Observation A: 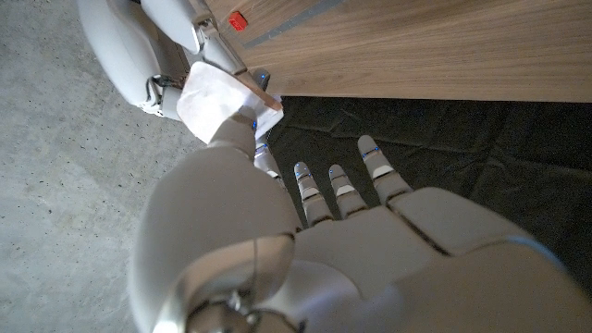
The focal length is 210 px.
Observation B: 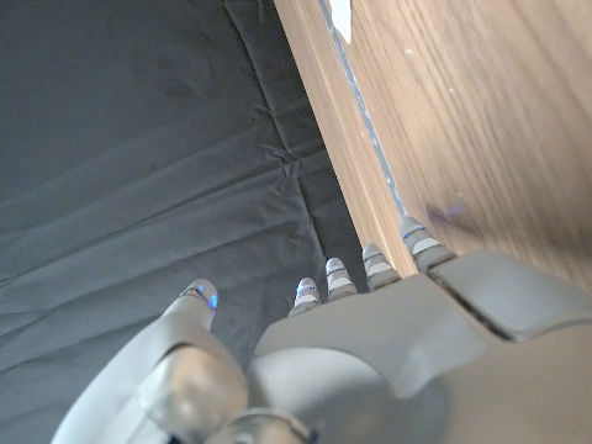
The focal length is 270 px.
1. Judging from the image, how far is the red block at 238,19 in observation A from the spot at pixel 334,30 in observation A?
Around 0.257 metres.
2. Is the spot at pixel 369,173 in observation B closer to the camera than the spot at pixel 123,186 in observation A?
Yes.
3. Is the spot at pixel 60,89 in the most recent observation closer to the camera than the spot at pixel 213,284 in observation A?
No.
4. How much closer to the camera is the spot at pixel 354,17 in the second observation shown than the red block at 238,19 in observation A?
0.285 metres.
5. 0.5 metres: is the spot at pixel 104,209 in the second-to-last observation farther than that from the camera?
Yes.
